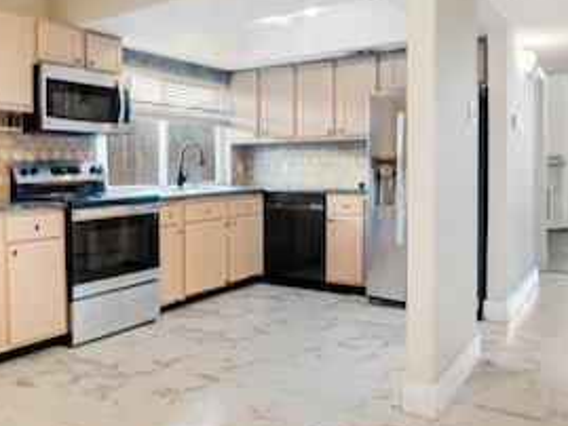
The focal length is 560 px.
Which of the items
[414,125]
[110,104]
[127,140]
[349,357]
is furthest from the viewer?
[127,140]

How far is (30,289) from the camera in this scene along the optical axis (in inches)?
127

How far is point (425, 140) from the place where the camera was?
8.44 ft

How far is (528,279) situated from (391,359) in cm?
240

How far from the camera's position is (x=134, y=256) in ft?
12.7

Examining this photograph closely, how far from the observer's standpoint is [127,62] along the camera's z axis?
473cm

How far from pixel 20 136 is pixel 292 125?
2603 millimetres

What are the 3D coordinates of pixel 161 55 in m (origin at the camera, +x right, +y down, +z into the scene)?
(-1.16, -1.48, 5.01)

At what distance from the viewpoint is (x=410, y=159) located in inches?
103

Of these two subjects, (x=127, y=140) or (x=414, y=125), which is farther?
(x=127, y=140)

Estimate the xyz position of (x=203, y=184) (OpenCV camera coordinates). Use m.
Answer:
(-0.85, -0.31, 5.68)

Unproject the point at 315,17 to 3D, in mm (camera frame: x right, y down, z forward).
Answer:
(275, -1815, 5019)

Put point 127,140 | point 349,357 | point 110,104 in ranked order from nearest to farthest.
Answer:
1. point 349,357
2. point 110,104
3. point 127,140

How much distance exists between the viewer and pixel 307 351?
11.5 ft

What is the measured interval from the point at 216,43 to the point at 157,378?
11.4ft

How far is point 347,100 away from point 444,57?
2.53 m

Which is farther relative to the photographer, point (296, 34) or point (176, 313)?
point (296, 34)

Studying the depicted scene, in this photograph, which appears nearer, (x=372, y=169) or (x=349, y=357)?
(x=349, y=357)

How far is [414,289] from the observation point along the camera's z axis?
2673 millimetres

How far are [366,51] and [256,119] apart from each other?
133 centimetres

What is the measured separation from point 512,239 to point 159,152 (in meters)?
3.13

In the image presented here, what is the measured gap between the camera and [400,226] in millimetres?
4327

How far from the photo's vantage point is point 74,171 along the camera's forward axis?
4057 mm
